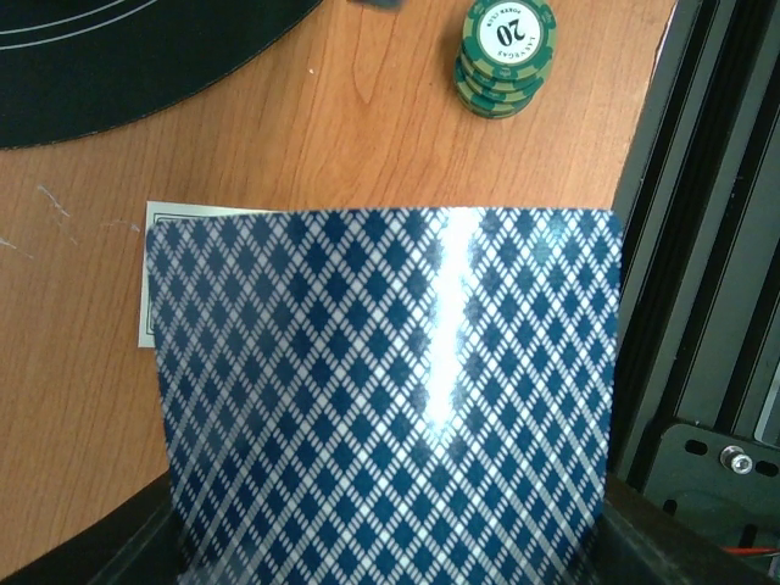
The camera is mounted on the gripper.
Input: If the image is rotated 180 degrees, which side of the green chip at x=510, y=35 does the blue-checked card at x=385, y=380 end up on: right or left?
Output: Right
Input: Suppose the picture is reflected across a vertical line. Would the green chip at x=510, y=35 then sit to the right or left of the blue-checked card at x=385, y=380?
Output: Left
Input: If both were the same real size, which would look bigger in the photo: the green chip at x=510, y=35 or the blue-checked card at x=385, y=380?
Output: The blue-checked card
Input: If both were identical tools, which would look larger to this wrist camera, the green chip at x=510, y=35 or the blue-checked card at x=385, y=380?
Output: The blue-checked card
